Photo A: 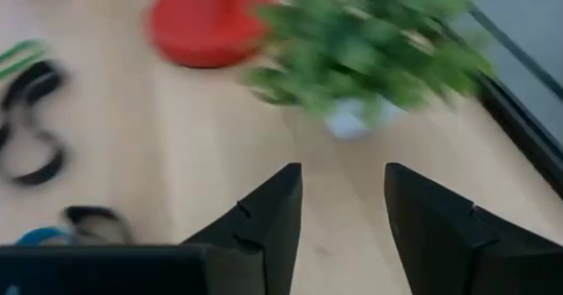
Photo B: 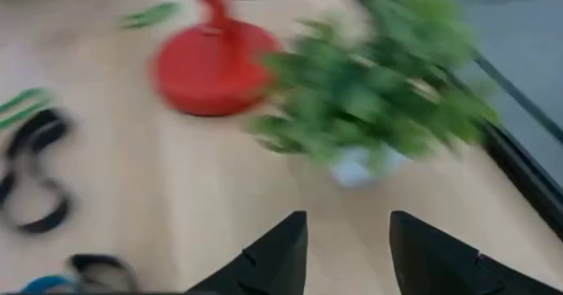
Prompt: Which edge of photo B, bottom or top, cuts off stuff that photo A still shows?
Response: Bottom

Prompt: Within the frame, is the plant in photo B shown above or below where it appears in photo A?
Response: Below

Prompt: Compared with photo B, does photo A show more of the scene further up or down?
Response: Down

